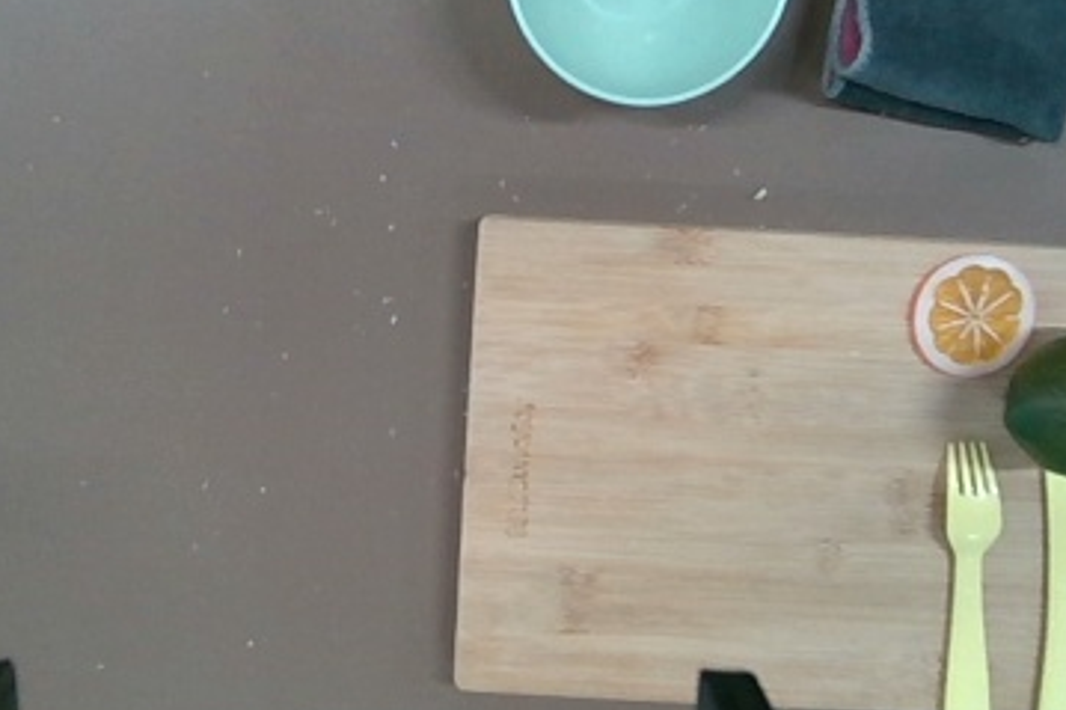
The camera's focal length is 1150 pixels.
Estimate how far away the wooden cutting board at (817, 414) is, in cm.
57.7
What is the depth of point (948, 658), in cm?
56.3
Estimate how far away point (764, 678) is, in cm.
57.0
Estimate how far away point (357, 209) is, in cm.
54.7
